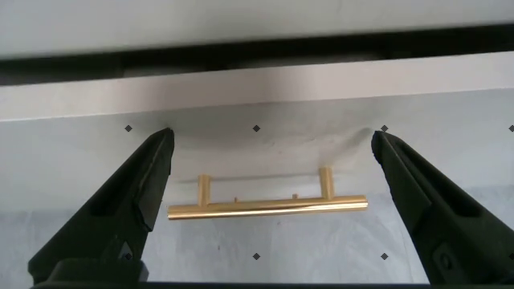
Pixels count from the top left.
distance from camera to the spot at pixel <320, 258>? Around 23.1 in.
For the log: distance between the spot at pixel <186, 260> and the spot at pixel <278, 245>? Close to 8.2 in.
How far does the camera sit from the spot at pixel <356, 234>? Looks like 23.6 in.
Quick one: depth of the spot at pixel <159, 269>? Looks like 23.5 in.
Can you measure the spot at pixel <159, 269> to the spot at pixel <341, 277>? They're about 16.2 in apart.
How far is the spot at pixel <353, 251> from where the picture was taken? It's roughly 23.1 in from the lens.
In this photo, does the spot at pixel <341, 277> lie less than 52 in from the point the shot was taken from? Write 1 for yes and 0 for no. 1
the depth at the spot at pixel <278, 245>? I'd say 23.2 in.
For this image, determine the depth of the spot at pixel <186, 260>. Estimated at 23.0 in.
